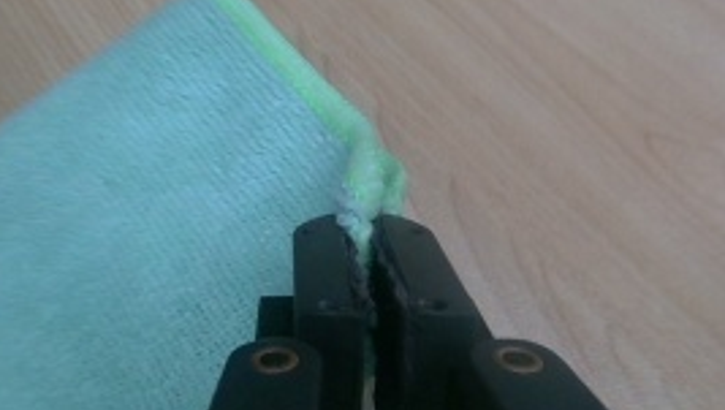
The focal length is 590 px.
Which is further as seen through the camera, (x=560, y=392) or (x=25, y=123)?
(x=25, y=123)

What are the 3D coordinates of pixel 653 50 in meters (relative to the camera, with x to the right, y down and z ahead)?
(0.085, -0.045, 0.184)

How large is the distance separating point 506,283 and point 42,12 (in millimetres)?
162

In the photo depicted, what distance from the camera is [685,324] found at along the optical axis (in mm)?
149

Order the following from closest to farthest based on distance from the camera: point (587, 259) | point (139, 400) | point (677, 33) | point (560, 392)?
point (560, 392)
point (139, 400)
point (587, 259)
point (677, 33)

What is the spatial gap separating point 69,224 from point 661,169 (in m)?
0.157

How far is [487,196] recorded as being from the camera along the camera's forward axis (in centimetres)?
16.1

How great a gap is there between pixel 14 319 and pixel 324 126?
90 mm

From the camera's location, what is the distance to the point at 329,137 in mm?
139

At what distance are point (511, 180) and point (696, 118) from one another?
5.7 cm

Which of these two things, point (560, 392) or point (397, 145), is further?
point (397, 145)

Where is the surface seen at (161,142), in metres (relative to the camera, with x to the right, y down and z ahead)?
(-0.053, -0.017, 0.153)

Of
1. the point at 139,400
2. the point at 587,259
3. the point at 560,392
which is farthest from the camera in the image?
the point at 587,259

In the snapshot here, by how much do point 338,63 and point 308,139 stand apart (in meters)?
0.045

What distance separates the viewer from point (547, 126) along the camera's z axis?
17.1 centimetres

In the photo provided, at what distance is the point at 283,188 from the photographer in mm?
133

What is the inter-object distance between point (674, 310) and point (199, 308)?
0.375 feet

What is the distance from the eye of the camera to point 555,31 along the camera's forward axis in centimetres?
18.5

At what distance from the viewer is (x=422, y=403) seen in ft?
0.243

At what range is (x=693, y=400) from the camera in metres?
0.141

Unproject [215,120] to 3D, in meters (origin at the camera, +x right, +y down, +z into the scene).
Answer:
(-0.038, -0.022, 0.150)

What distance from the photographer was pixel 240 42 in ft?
0.547

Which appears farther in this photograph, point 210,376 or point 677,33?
point 677,33
